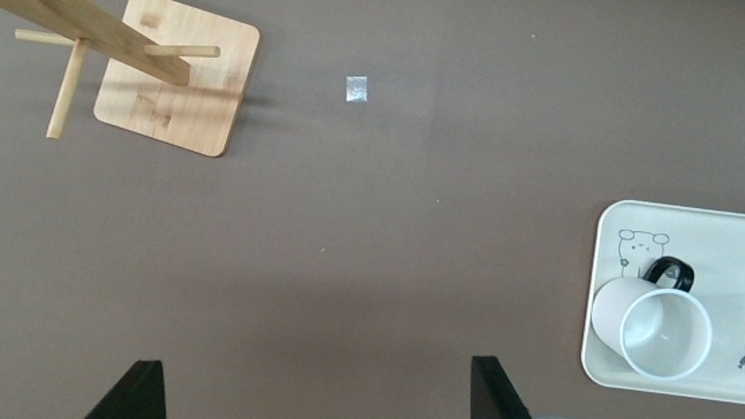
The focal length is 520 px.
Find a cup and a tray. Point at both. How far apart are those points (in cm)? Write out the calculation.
Cup: pixel (655, 325), depth ≈ 59.4 cm
Tray: pixel (730, 249), depth ≈ 61.2 cm
Difference across the image ≈ 13.2 cm
Depth difference = 61.2 − 59.4 = 1.8 cm
Straight-line distance = √(difference across the image² + depth difference²) = √(13.2² + 1.8²) = 13.3 cm
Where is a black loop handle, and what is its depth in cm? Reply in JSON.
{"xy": [679, 269], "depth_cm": 55.7}
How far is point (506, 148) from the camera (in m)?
0.617
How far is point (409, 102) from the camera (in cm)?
61.8
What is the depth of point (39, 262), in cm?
62.0
